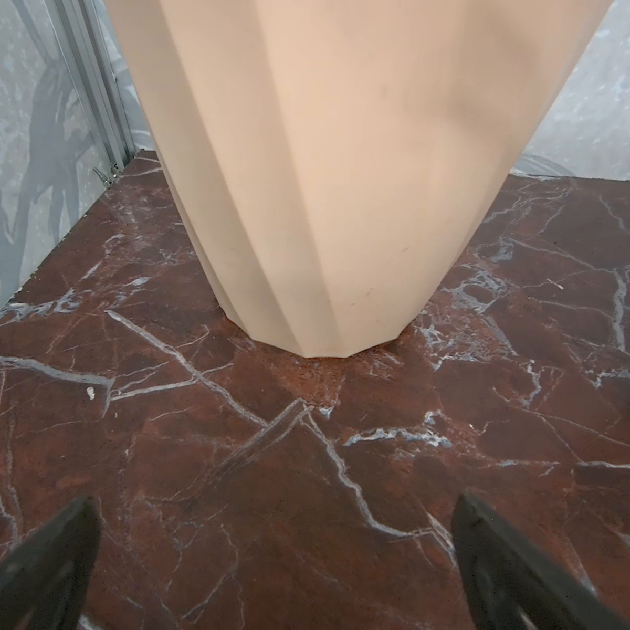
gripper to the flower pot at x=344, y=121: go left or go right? Pretty sure it's right.
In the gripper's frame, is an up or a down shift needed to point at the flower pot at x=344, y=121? Move the gripper up.
